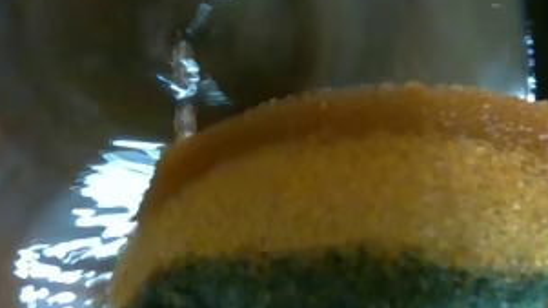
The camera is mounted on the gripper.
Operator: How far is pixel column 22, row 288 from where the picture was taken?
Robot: 14.6 cm
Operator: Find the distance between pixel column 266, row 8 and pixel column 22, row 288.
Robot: 8.4 cm
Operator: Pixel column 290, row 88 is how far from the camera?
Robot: 13.6 cm
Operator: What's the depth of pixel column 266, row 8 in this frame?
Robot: 12.6 cm
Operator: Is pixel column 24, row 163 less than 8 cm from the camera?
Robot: no
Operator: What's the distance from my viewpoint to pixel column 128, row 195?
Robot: 14.0 cm
